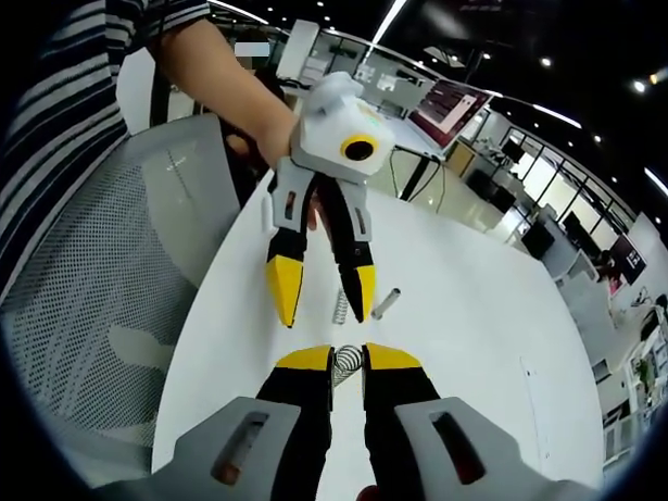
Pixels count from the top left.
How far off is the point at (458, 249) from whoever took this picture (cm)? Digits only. 52.5
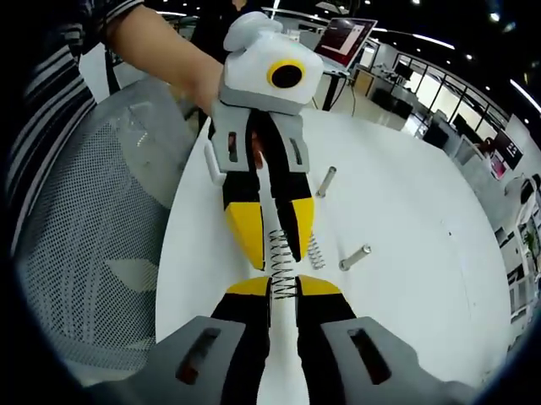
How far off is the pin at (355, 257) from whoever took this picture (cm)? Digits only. 18.6
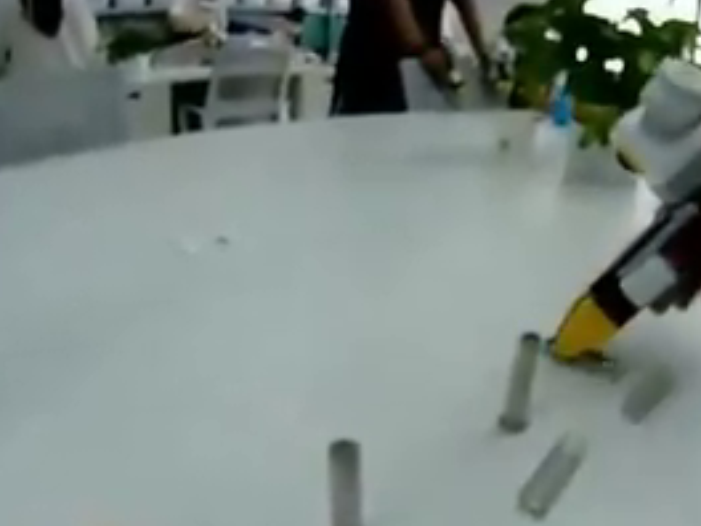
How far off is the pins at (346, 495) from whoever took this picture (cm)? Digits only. 20.0
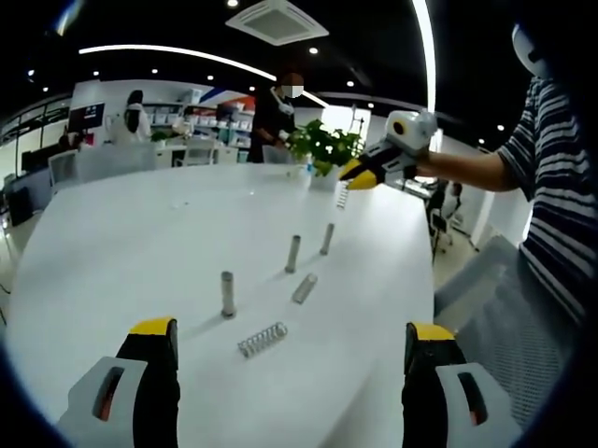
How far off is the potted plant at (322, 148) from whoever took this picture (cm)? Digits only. 85.0
